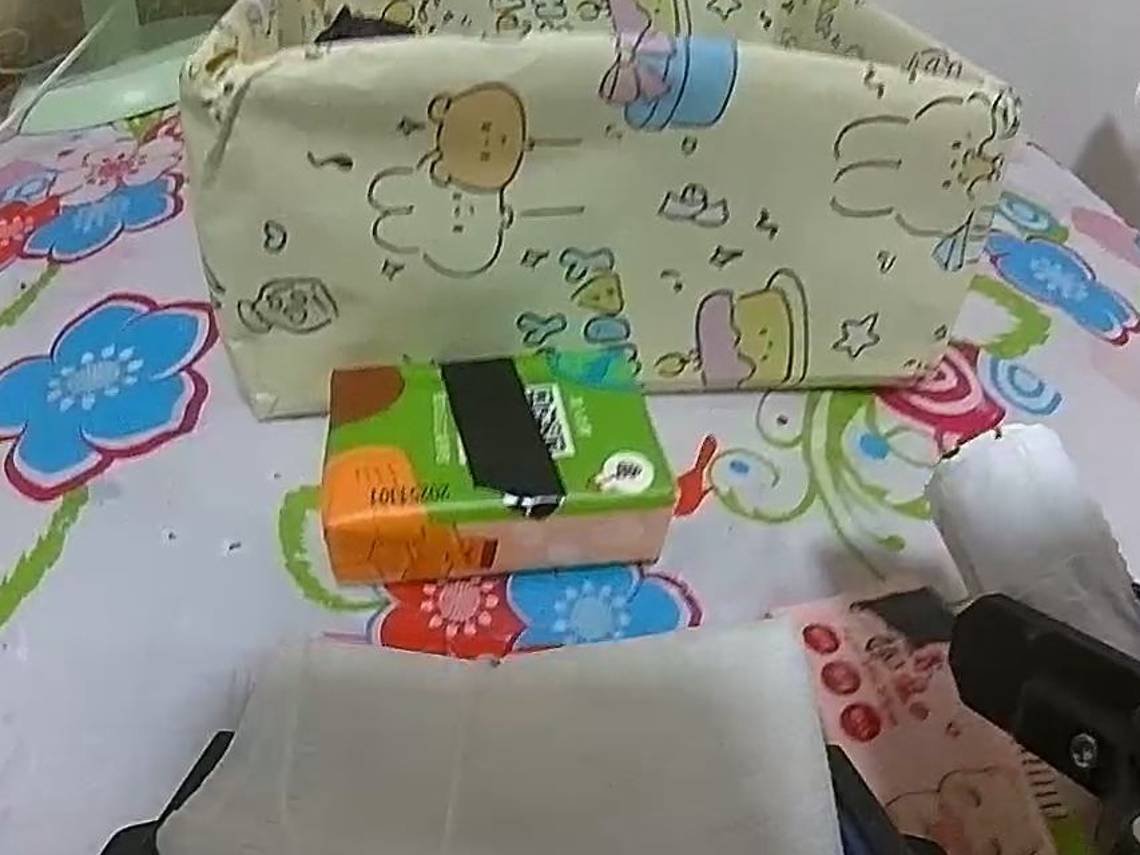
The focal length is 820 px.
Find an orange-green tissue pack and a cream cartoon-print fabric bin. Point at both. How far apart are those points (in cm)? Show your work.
Orange-green tissue pack: pixel (495, 465), depth ≈ 16.6 cm
Cream cartoon-print fabric bin: pixel (595, 211), depth ≈ 16.9 cm
Difference in the image plane ≈ 6.0 cm
Depth difference = 16.9 - 16.6 = 0.3 cm
Total distance = sqrt(difference in the image plane^2 + depth difference^2) = sqrt(6.0^2 + 0.3^2) = 6.0 cm
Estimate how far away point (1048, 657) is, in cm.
9.7
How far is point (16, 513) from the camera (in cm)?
18.9
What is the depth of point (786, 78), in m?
0.147
